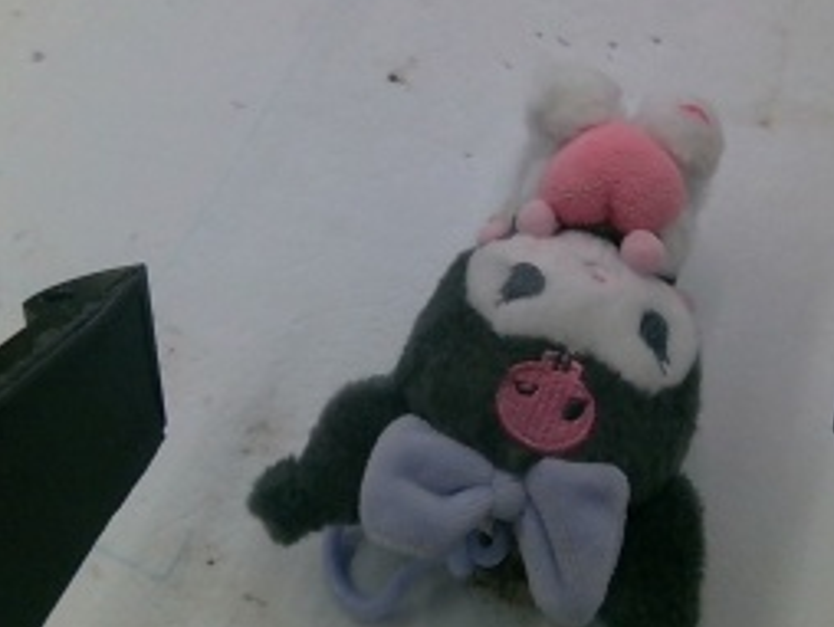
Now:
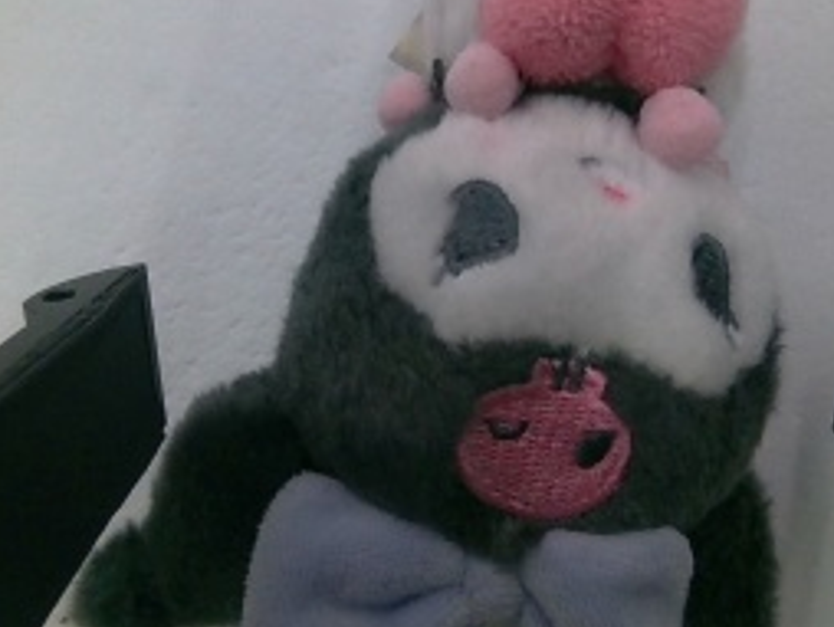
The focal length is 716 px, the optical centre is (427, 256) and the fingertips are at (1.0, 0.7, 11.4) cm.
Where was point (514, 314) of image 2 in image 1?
[535, 323]
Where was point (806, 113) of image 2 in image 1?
[762, 285]
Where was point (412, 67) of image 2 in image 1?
[500, 221]
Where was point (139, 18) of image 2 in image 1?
[335, 186]
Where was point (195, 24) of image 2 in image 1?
[368, 193]
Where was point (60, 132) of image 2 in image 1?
[273, 247]
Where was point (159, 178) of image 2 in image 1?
[329, 281]
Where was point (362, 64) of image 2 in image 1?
[471, 226]
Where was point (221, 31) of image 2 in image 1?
[384, 198]
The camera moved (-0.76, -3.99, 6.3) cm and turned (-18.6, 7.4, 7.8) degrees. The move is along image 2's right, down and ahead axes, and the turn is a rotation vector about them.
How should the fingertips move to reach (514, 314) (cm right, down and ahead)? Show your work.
Match in image 1: (535, 323)
Lens distortion: small
Corrected for the turn = (535, 323) rotated by (18.6, -7.4, -7.8) degrees = (435, 79)
Disparity in y = 79 − 314 = -235 px
Pixels from centre = 79 − 256 = -177 px
Depth = (focal length × move down − pixels from centre × move ahead) / disparity = (716 × (-3.99) − (-177) × 6.3) / (-235) = (-2856.84 − (-1115.1)) / (-235) = -1741.74 / (-235) = 7.4 cm
Right of the camera = (x − centre x) × depth / focal length = (514 − 427) × 7.4 / 716 = 0.9 cm
Down from the camera = (y − centre y) × depth / focal length = (314 − 256) × 7.4 / 716 = 0.6 cm
From the fingertips = (right, down, depth) − fingertips = (0.9, 0.6, 7.4) − (1.0, 0.7, 11.4) = (-0.1, -0.1, -4.0) cm
Between the fingers? maybe
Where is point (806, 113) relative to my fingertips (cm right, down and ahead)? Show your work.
Match in image 1: (762, 285)
Lens distortion: small
Corrected for the turn = (762, 285) rotated by (18.6, -7.4, -7.8) degrees = (653, 11)
Disparity in x = 653 − 806 = -153 px
Pixels from centre = 653 − 427 = 226 px
Depth = (focal length × move right − pixels from centre × move ahead) / disparity = (716 × (-0.76) − 226 × 6.3) / (-153) = (-544.16 − 1423.8) / (-153) = -1967.96 / (-153) = 12.9 cm
Right of the camera = (x − centre x) × depth / focal length = (806 − 427) × 12.9 / 716 = 6.8 cm
Down from the camera = (y − centre y) × depth / focal length = (113 − 256) × 12.9 / 716 = -2.6 cm
From the fingertips = (right, down, depth) − fingertips = (6.8, -2.6, 12.9) − (1.0, 0.7, 11.4) = (5.8, -3.3, 1.5) cm
Between the fingers? no
